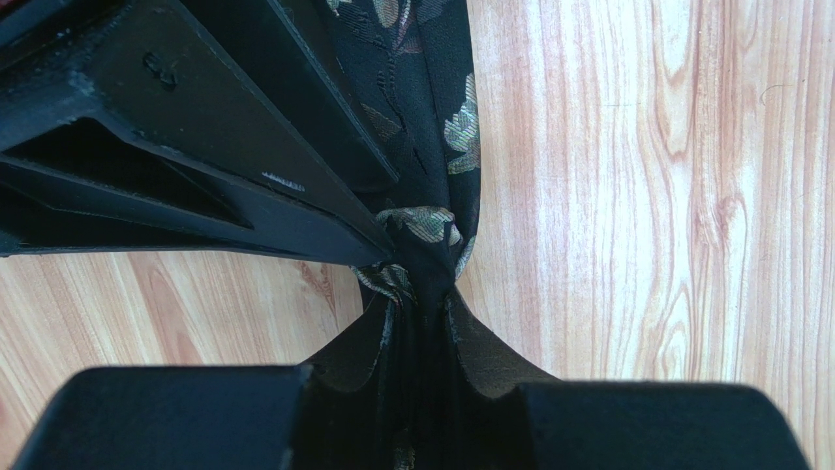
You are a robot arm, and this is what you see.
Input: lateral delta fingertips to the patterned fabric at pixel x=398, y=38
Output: left: 7 mm
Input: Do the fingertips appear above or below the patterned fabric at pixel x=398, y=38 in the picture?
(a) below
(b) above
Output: a
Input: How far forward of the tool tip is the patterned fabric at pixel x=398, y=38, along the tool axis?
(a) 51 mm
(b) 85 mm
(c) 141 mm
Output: a
